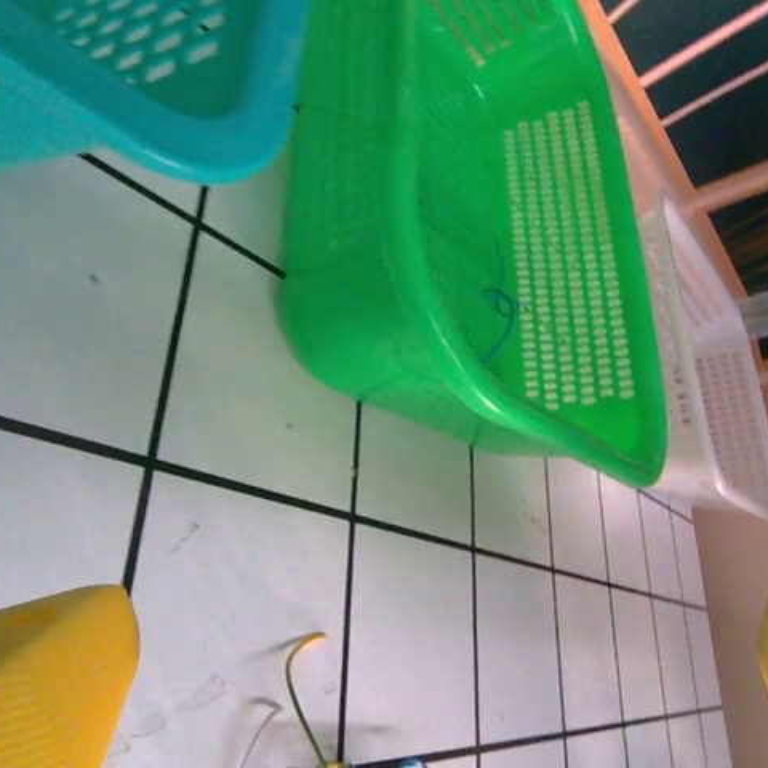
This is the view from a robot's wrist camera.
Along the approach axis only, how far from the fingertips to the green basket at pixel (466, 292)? 33.0 centimeters.
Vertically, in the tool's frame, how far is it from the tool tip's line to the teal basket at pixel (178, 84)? 7.1 centimeters up.
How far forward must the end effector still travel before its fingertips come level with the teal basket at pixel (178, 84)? 9.7 centimeters.
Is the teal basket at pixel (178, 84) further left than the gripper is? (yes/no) Yes.
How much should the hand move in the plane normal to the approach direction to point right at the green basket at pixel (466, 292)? 1.6 centimeters right; 5.6 centimeters down.
